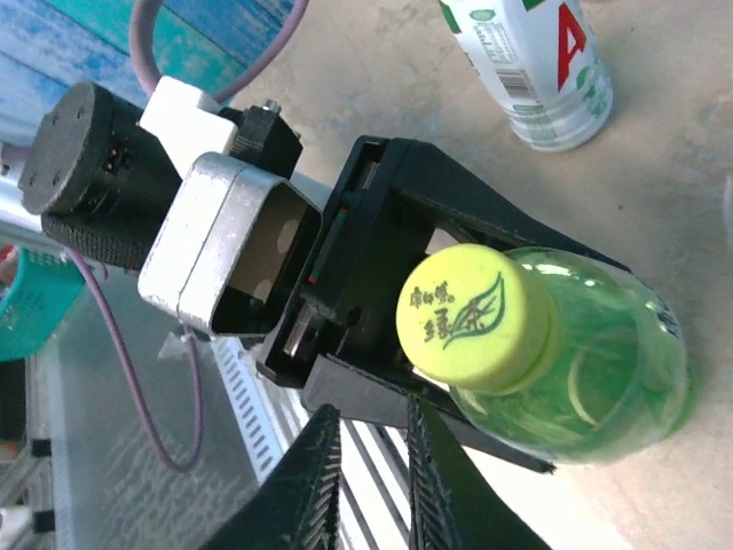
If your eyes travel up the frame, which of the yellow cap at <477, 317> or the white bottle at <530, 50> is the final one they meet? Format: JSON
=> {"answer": "the white bottle"}
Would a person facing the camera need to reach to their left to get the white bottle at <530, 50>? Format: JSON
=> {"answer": "yes"}
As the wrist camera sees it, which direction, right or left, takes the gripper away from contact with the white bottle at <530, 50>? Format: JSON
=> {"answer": "left"}
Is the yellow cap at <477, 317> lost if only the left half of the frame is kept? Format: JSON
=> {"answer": "yes"}
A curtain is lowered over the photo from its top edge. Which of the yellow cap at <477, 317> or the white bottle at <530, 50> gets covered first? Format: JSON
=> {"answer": "the white bottle"}
